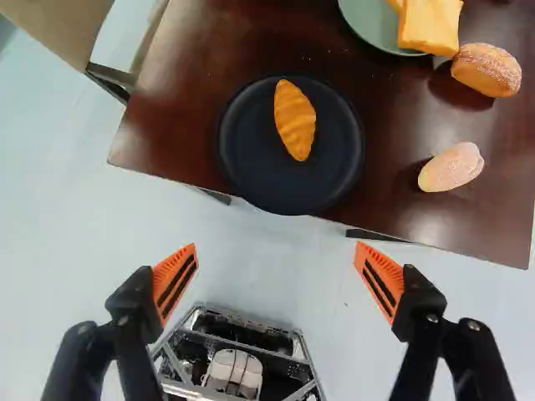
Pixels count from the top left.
### From the image, estimate how long the orange-brown croissant really is.
11.6 centimetres

### Width of the orange-brown croissant please.
6.3 centimetres

### If I drew a straight line from the black plate @ column 247, row 171 to the table, how long would it be?
16.3 centimetres

